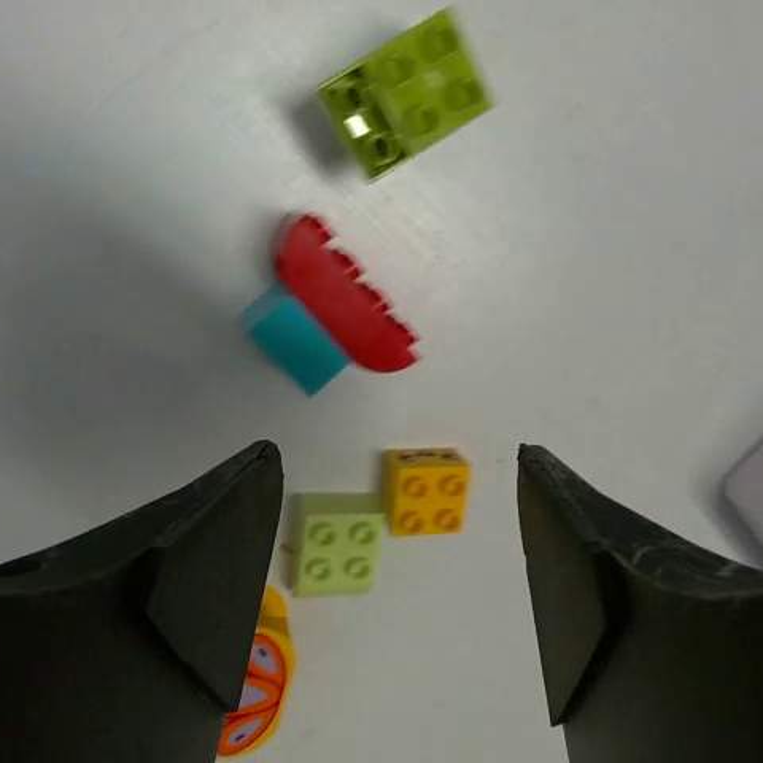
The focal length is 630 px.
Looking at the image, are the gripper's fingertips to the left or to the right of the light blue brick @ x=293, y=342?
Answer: Right.
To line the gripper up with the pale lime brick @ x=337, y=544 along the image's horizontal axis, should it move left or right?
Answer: Left.
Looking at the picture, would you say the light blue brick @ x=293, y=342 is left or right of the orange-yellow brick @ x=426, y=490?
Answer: Left.
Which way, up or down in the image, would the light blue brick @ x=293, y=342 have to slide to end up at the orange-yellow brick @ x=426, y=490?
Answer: Down.
